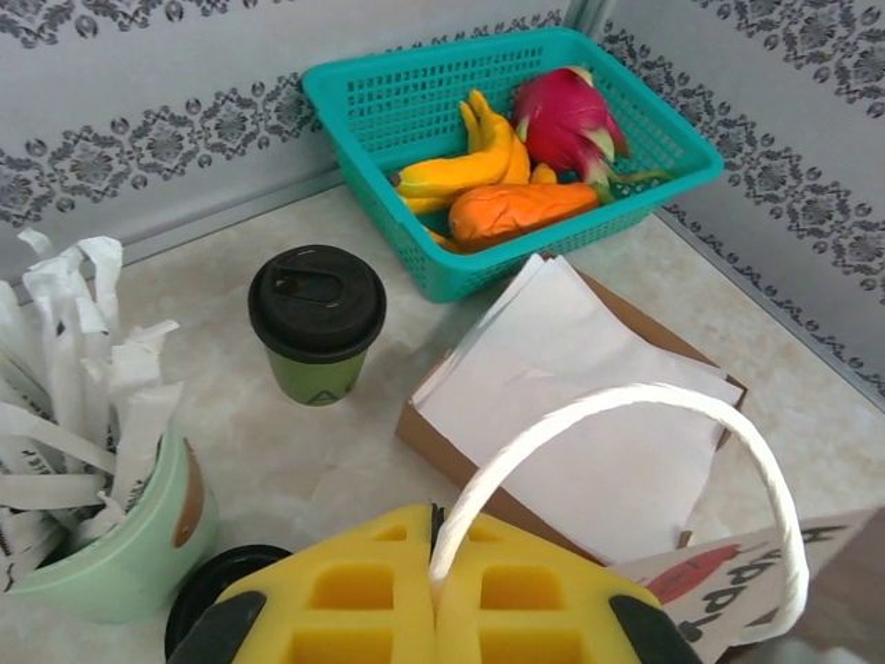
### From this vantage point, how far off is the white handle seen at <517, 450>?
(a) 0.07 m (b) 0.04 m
a

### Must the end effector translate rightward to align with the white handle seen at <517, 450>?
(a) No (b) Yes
b

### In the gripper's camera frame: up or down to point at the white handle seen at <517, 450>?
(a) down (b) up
b

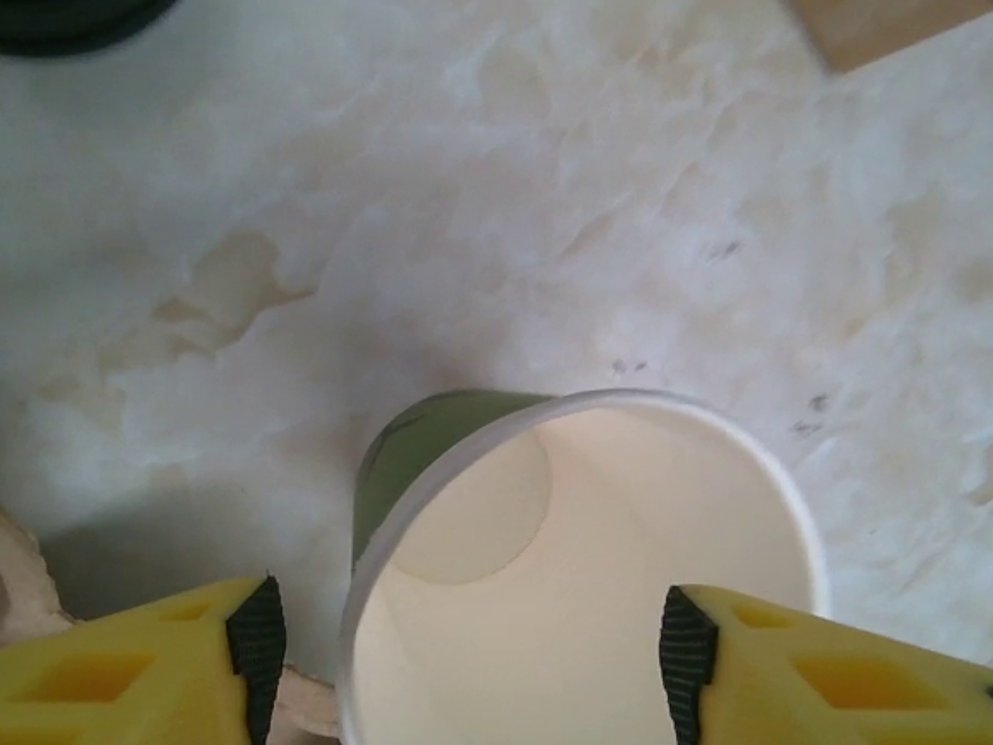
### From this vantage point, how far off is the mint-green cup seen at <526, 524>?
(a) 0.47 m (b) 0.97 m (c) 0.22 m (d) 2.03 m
c

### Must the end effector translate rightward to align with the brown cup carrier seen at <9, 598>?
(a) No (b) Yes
a

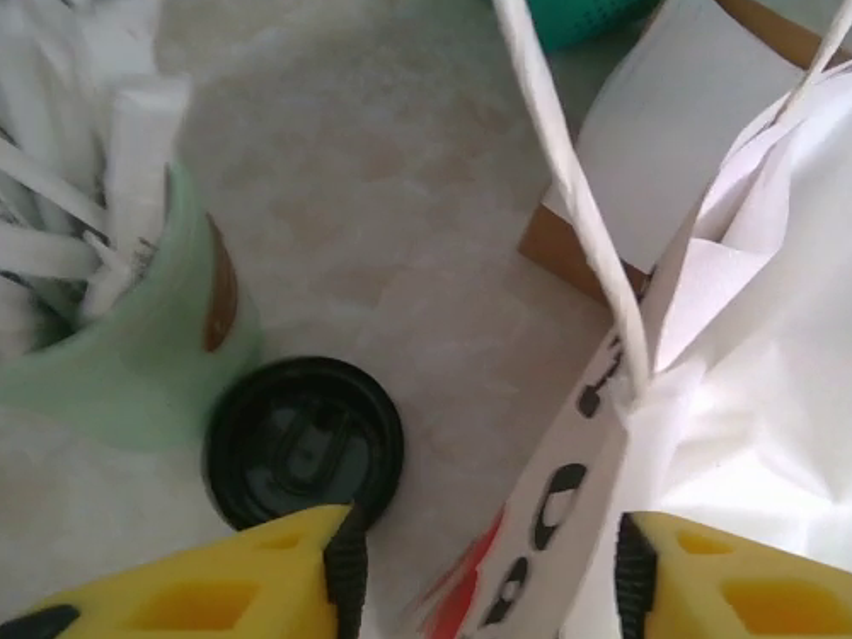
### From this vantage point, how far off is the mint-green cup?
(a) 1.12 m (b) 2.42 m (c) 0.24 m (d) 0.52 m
c

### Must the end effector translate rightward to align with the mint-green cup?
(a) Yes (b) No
b

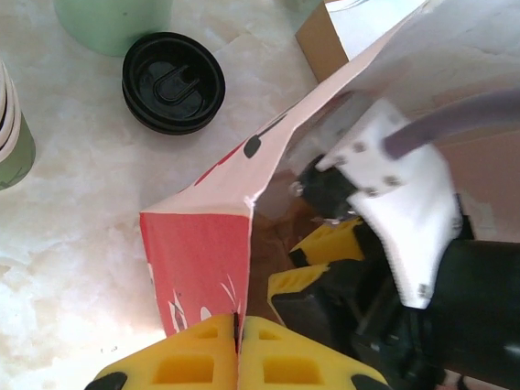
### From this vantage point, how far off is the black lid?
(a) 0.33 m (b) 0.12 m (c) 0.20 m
a

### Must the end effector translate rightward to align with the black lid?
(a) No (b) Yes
a

